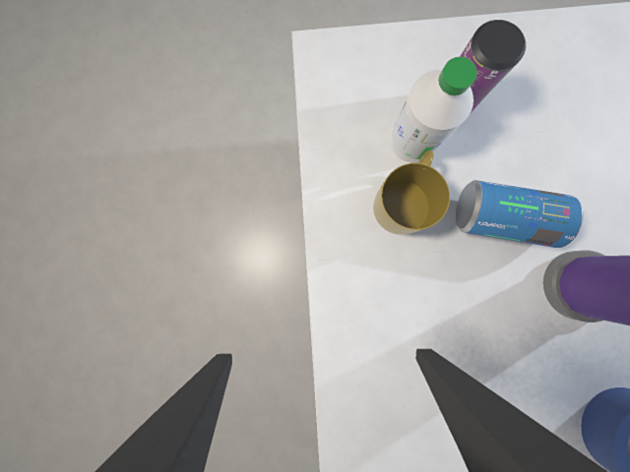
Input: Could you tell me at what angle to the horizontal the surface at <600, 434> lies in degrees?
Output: 90 degrees
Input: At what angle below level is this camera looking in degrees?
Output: 84 degrees
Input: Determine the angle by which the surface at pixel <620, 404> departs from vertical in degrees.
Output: 0 degrees
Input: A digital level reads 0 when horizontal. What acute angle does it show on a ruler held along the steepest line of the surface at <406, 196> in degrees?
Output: 0 degrees
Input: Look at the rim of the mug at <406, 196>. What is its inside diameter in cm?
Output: 7.5 cm
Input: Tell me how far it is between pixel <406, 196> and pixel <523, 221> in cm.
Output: 13.8 cm
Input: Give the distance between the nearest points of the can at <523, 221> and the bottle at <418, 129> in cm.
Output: 5.8 cm
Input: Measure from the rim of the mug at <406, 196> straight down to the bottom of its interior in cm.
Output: 6.9 cm
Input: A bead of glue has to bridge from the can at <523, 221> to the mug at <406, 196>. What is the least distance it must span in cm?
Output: 3.4 cm
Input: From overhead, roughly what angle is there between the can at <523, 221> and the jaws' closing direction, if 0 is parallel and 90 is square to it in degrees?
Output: 11 degrees
